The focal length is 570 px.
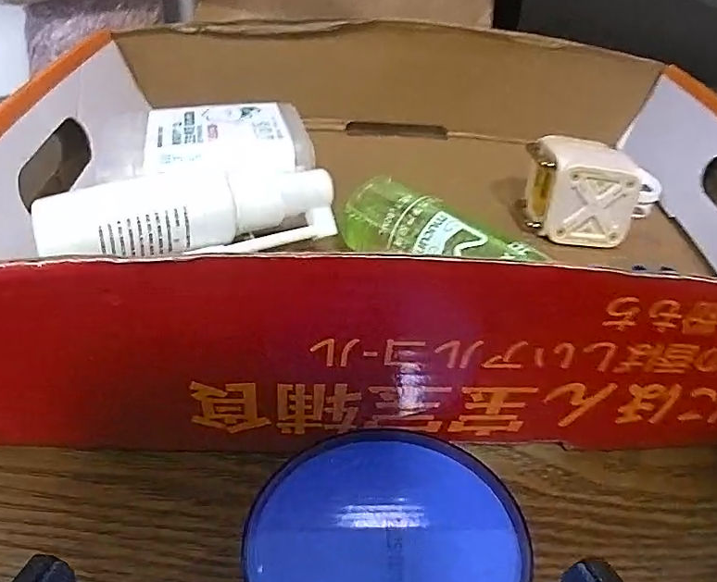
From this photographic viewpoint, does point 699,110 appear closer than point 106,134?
No

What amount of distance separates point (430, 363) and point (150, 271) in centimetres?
6.2

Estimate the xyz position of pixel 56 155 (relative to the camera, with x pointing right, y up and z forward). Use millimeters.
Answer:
(-119, 59, 204)

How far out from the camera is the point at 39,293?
0.10 m

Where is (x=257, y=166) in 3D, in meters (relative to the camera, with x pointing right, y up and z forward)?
(-0.036, 0.046, 0.204)

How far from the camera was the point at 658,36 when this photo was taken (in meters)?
0.30

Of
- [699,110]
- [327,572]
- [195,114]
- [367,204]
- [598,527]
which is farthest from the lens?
[699,110]

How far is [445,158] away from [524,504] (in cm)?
20.2

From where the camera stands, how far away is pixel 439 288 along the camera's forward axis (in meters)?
0.11

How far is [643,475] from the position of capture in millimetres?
152

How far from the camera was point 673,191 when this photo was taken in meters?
0.28

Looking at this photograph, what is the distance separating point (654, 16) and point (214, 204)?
0.30 meters

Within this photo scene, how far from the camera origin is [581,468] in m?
0.15

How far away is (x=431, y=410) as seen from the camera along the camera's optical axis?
0.450 feet

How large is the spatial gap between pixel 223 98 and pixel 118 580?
0.26 m

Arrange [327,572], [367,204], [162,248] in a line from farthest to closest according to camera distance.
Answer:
[367,204] → [162,248] → [327,572]

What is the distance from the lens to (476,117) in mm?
319

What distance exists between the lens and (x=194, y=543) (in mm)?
128

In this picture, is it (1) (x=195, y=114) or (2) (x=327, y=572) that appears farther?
(1) (x=195, y=114)

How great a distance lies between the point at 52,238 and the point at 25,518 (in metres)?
0.08

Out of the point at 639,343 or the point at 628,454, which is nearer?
the point at 639,343

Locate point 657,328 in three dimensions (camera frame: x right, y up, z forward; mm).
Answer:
(69, -6, 119)

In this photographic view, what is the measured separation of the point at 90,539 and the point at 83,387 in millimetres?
41
